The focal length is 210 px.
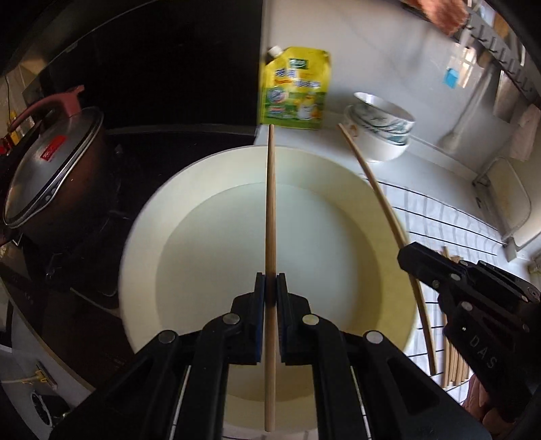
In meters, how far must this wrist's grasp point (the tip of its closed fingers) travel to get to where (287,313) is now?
0.047

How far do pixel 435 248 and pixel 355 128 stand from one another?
0.834 ft

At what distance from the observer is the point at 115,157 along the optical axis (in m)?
0.209

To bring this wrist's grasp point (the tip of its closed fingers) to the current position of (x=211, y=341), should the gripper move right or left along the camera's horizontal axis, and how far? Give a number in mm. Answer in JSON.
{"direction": "left", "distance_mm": 21}

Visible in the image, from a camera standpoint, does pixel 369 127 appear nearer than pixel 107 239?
No

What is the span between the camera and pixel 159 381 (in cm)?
4.5

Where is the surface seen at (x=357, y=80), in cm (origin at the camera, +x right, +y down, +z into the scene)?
(17.5, -29.4, 31.1)

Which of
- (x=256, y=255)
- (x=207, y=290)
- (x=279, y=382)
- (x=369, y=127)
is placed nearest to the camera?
(x=279, y=382)

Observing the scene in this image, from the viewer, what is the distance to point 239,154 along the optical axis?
23.4 cm

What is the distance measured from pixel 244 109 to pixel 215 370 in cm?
39.3

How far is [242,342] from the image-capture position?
2.77 inches

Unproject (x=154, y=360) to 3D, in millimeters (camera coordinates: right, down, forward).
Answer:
(-41, 47, 53)

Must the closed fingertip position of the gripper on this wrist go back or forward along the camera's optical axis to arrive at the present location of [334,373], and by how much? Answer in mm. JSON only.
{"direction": "back", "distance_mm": 80}

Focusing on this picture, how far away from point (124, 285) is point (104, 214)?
0.116m

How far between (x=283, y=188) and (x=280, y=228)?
60 mm

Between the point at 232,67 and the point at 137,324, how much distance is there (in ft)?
1.233

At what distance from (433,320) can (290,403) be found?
0.782ft

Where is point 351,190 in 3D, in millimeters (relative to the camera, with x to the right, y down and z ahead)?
(101, -46, 242)

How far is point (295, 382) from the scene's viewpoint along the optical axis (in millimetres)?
160

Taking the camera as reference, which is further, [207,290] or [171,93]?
[171,93]

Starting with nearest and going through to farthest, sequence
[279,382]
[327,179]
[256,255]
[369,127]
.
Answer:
1. [279,382]
2. [256,255]
3. [327,179]
4. [369,127]

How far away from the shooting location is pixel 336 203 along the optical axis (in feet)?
0.882

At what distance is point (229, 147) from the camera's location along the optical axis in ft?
1.162

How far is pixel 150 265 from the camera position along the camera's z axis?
0.195 meters

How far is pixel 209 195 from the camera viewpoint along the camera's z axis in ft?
0.843

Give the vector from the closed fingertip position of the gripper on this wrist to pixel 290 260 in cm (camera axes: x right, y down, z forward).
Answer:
(2.3, 0.2, 9.7)
